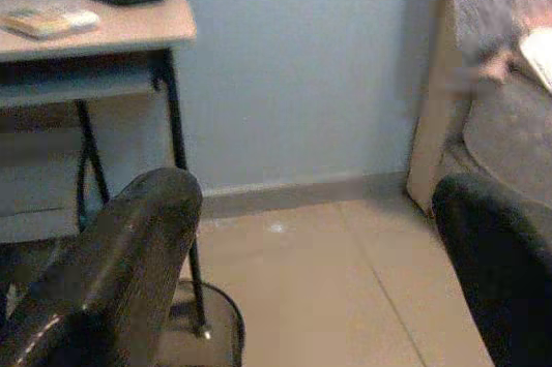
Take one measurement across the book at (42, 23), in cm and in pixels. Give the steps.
Actual size ≈ 13.0 cm
Edges: (1, 23), (97, 25)
Apparent size = sqrt((97 - 1)^2 + (25 - 23)^2) = 96 px
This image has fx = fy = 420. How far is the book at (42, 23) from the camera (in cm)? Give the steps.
Depth = focal length * actual size / apparent size = 420 * 13.0 / 96 = 56.9 cm
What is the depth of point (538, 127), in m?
0.84
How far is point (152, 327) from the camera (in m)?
0.07
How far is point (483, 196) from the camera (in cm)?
8.4
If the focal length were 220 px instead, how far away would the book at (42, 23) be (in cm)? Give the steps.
Depth = focal length * actual size / apparent size = 220 * 13.0 / 96 = 29.8 cm
